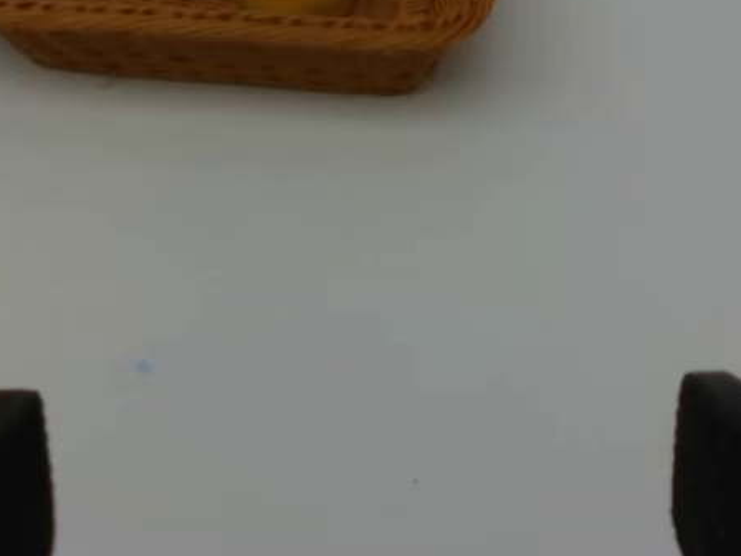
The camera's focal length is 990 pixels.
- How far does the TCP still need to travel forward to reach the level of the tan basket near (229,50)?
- 0.420 meters
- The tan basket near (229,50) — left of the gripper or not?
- Yes
